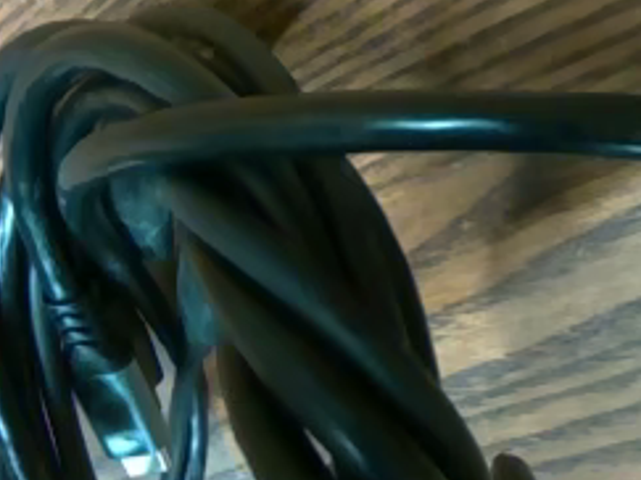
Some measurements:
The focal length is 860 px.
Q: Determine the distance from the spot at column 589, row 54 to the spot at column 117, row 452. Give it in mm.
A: Around 98 mm
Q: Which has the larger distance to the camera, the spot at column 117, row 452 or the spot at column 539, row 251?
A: The spot at column 117, row 452
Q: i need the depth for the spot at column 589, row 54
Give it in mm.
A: Around 92 mm
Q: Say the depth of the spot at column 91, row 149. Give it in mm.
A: Around 92 mm
